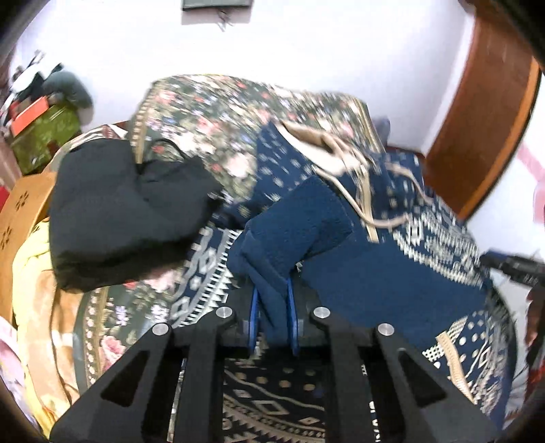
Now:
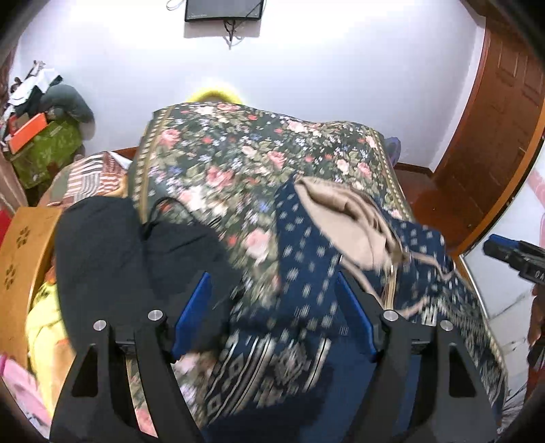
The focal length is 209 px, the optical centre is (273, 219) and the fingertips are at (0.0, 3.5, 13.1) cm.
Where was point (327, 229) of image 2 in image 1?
[303, 150]
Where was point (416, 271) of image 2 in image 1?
[390, 179]
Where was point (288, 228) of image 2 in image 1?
[266, 145]
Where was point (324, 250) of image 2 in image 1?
[298, 162]
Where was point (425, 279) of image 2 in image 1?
[401, 188]
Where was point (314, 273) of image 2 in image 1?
[288, 175]
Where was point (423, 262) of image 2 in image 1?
[398, 174]
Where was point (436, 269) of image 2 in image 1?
[413, 183]
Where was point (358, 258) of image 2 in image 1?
[331, 169]
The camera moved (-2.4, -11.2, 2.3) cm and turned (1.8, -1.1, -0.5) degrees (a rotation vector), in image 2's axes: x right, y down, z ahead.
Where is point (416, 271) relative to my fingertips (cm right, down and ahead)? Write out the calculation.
Match in image 1: (390, 179)
Lens distortion: too large to triangulate
Depth ≈ 21.5 cm
Right of the camera ≈ 18.2 cm
Down from the camera ≈ 6.7 cm
From the fingertips = (right, down, depth) - fingertips = (18.2, 6.7, 21.5) - (0.0, 3.5, 13.1) = (18.2, 3.2, 8.4) cm
Between the fingers? no
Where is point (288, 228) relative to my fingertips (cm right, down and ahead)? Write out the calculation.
Match in image 1: (266, 145)
Lens distortion: small
Corrected for the turn = (266, 145) rotated by (-1.8, 1.1, 0.5) degrees = (271, 152)
Disparity in y = 152 - 228 = -76 px
Pixels from centre = 152 - 219 = -67 px
Depth = (focal length × move down - pixels from centre × move ahead) / disparity = (209 × (-11.2) - (-67) × 2.3) / (-76) = (-2340.8 - (-154.1)) / (-76) = -2186.7 / (-76) = 28.8 cm
Right of the camera = (x - centre x) × depth / focal length = (288 - 273) × 28.8 / 209 = 2.1 cm
Down from the camera = (y - centre y) × depth / focal length = (228 - 219) × 28.8 / 209 = 1.2 cm
From the fingertips = (right, down, depth) - fingertips = (2.1, 1.2, 28.8) - (0.0, 3.5, 13.1) = (2.1, -2.3, 15.7) cm
Between the fingers? no
